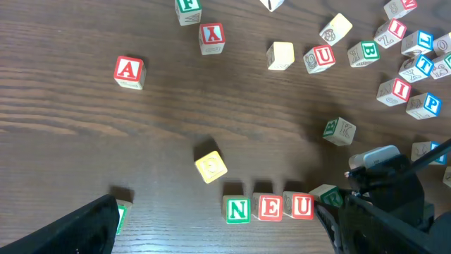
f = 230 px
Prompt: Starting at the yellow cube at x=280, y=51 in the picture, which direction, right or left, leads horizontally to the block at x=210, y=165?
[a] left
[b] right
Response: a

Prompt: Seen from the camera, to align the gripper with the red-edged cube at x=266, y=202, should I move the red-edged cube at x=266, y=202 left or right?
[a] left
[b] right
Response: a

Prompt: With pixel x growing to the right, is the gripper's x-coordinate larger or smaller than the yellow cube at x=280, y=51's in the camera image?
[a] smaller
[b] larger
Response: a

